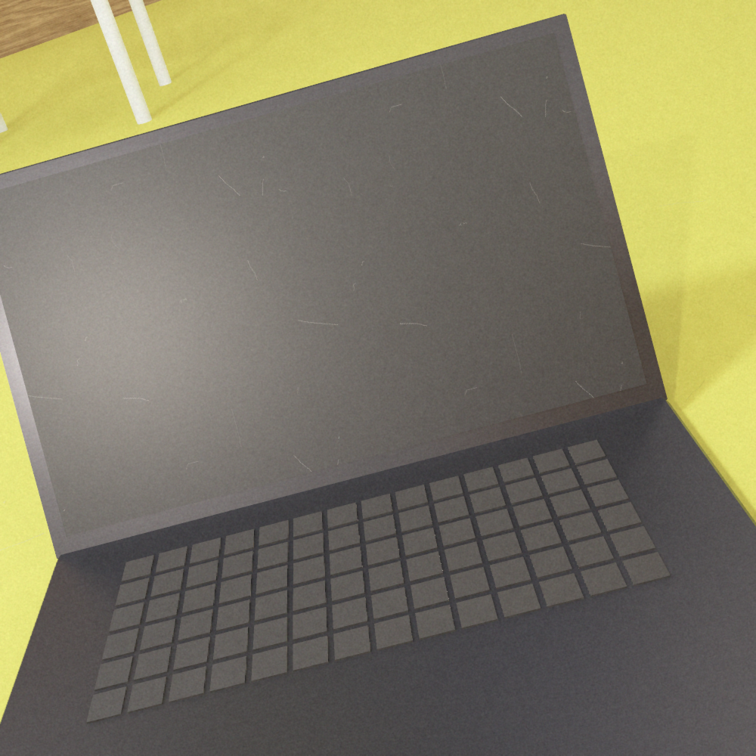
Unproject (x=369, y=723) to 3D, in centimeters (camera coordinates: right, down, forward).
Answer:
(-0.3, 13.8, 37.5)

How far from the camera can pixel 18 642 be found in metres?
0.497

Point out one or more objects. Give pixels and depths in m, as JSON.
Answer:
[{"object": "laptop", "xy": [364, 436], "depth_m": 0.527}]

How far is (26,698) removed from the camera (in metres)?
0.440

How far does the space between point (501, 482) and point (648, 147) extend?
1.784ft

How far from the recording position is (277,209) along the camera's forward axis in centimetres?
52.6

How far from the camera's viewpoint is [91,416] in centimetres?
53.3

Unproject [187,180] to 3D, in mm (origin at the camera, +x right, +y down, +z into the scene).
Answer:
(-107, -111, 527)

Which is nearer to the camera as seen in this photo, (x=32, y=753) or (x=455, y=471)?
(x=32, y=753)

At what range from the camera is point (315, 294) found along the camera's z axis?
52.6 cm

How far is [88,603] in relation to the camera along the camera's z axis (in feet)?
1.610

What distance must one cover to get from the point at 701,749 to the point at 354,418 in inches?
10.19

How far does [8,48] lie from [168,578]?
390.0 cm

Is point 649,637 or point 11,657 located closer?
point 649,637

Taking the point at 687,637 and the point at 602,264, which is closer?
the point at 687,637

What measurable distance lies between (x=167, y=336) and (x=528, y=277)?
0.205 meters

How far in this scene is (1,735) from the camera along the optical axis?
422 millimetres

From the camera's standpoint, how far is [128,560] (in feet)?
1.689
